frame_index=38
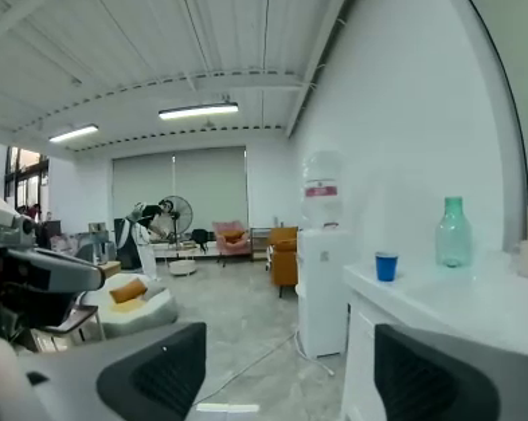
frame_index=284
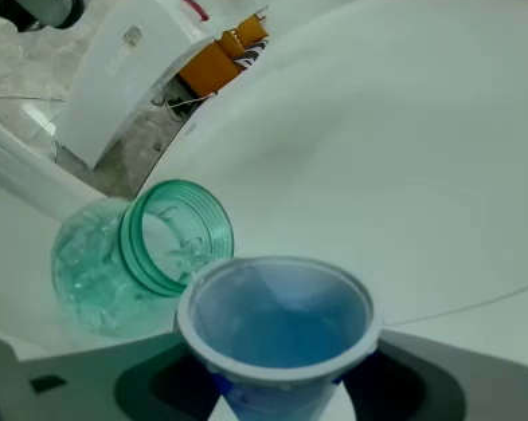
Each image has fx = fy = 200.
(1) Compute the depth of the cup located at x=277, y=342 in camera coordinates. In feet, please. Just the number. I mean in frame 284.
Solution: 0.3
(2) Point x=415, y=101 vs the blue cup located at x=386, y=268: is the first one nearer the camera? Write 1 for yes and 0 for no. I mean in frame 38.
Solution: 0
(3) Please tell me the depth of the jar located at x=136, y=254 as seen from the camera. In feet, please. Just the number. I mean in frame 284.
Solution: 0.3
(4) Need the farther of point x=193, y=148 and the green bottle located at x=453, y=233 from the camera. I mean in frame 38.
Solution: point x=193, y=148
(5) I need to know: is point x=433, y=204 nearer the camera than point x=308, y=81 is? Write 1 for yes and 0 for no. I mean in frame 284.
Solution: 1
